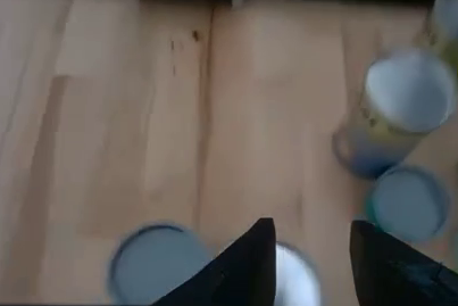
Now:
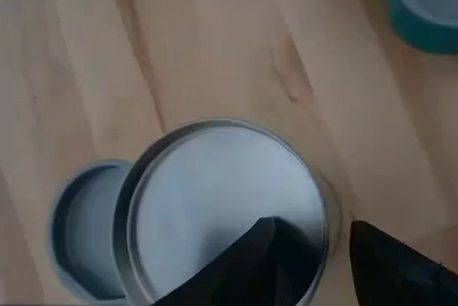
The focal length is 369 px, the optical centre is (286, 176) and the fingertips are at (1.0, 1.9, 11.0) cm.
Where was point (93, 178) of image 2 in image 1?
[148, 232]
